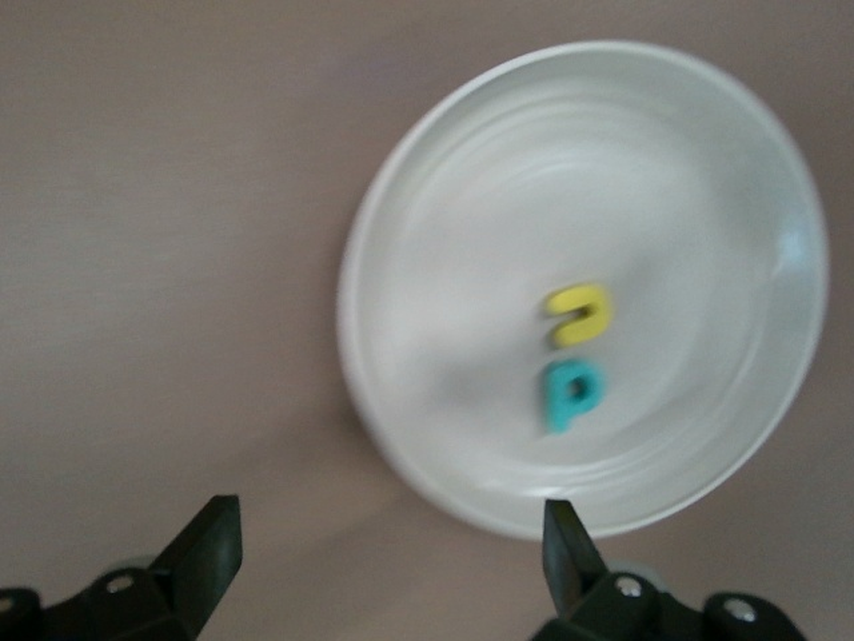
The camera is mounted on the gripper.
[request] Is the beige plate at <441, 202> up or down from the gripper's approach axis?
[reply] up
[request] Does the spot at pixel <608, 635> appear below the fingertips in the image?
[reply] yes
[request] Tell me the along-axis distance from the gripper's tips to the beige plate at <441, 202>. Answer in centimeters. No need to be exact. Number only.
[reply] 6
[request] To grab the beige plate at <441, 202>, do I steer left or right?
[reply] right
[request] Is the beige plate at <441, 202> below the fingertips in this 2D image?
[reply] no
